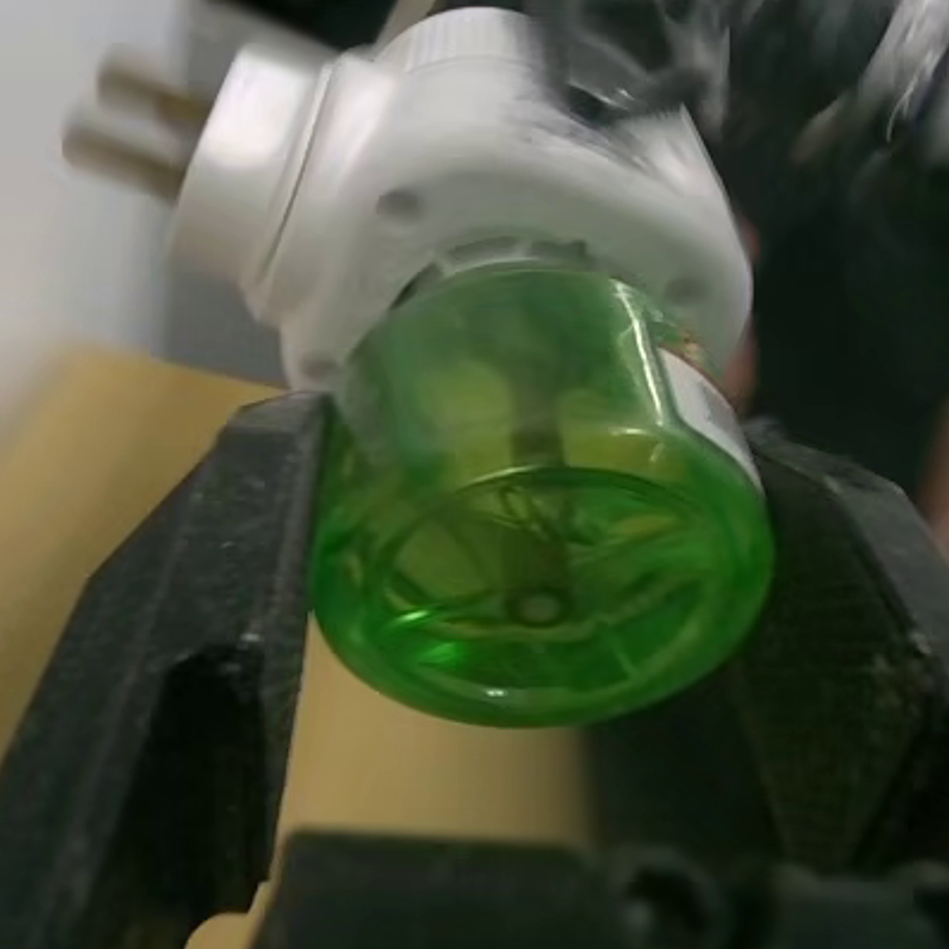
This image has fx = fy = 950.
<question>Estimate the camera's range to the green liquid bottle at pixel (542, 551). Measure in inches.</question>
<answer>roughly 3.4 in</answer>
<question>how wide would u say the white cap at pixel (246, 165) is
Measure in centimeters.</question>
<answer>roughly 1.2 cm</answer>
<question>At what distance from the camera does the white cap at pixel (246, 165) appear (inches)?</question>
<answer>roughly 4.3 in</answer>
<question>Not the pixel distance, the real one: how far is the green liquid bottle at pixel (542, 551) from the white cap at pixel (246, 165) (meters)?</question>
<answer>roughly 0.057 m</answer>
